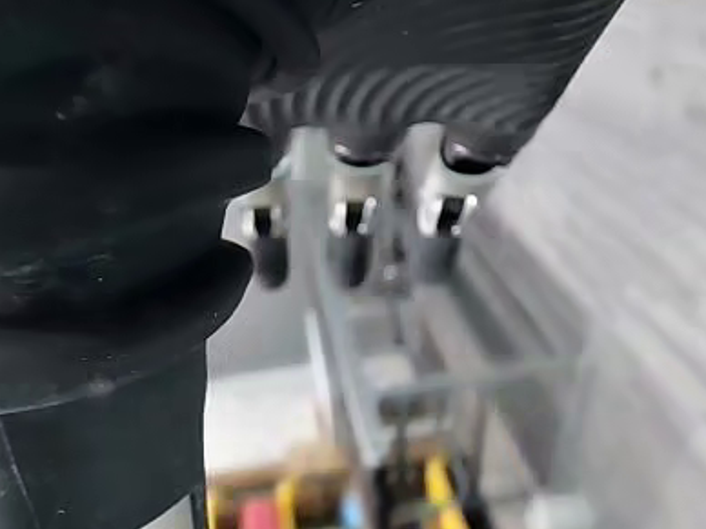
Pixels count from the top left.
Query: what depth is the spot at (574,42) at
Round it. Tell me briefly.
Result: About 4 in.
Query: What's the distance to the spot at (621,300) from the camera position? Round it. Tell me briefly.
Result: Around 52 in.
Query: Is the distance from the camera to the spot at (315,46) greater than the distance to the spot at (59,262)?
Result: yes
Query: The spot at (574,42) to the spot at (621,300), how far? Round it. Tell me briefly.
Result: 53 in
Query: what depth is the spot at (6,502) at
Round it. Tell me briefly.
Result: Roughly 2 in.
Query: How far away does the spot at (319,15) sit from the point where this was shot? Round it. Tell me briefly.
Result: Looks like 3 in.
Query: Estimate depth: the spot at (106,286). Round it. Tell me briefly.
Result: It's 2 in away.
